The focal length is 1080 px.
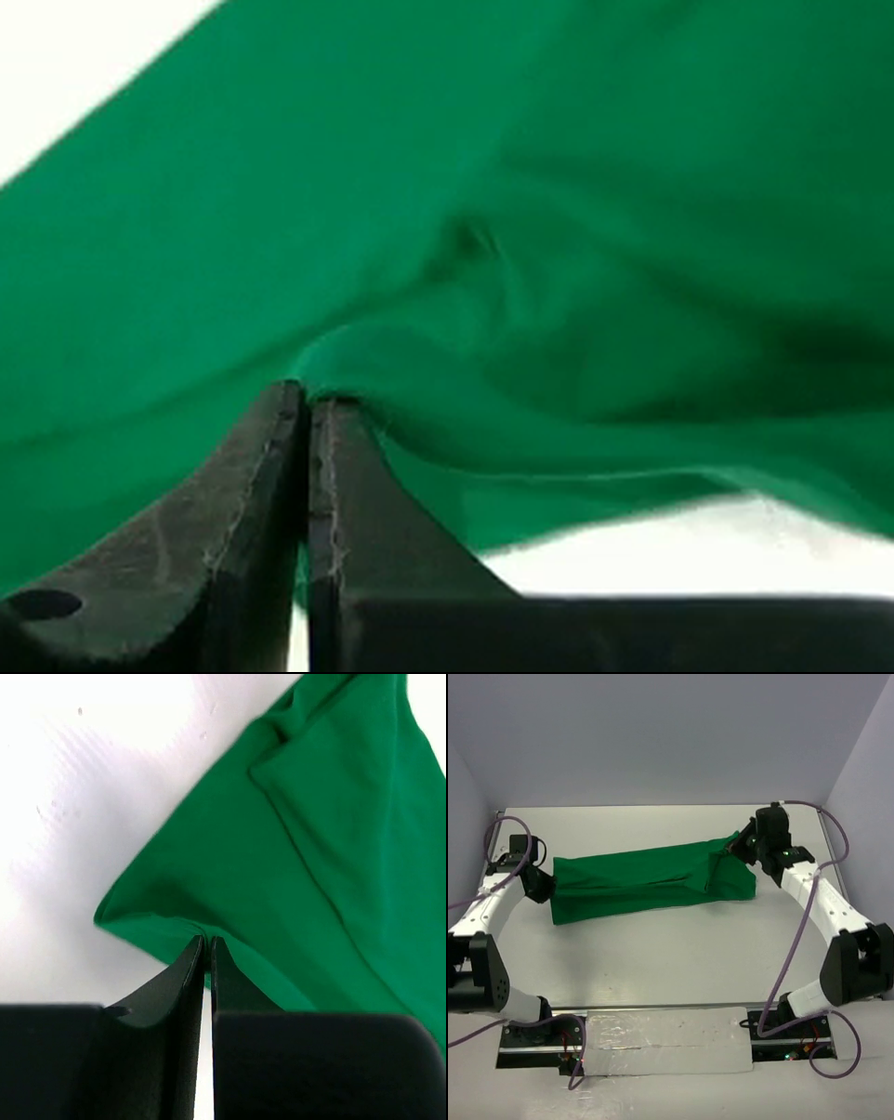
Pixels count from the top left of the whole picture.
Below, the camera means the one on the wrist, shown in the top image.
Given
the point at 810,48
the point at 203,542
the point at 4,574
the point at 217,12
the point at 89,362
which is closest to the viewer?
the point at 203,542

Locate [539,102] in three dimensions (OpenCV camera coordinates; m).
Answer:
(0.028, -0.071, 0.326)

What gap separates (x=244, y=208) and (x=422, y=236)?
0.090m

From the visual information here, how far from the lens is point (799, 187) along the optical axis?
29.1cm

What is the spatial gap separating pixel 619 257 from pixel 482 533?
0.347 ft

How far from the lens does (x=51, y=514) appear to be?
0.511 metres

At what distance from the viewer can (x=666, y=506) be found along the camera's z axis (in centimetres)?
32.9

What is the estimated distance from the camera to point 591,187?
0.318 meters

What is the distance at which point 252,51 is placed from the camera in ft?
1.308

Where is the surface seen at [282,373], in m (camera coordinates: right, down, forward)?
(-0.062, 0.014, 0.405)

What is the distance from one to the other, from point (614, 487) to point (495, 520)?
45mm

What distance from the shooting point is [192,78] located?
0.418 metres

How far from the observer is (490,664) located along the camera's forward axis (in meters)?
0.033

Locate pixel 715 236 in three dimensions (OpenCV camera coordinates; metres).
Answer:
(0.073, -0.028, 0.302)

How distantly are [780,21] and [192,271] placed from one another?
24.4 cm

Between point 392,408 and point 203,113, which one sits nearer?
point 392,408

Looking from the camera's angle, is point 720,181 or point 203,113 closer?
point 720,181

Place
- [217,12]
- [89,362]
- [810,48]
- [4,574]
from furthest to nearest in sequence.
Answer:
[4,574] > [89,362] > [217,12] > [810,48]

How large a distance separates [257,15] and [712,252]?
0.197 meters

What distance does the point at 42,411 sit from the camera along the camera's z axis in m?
0.498

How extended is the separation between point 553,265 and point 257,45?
0.152 m

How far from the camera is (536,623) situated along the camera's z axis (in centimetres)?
3.4

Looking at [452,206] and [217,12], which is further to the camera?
[217,12]
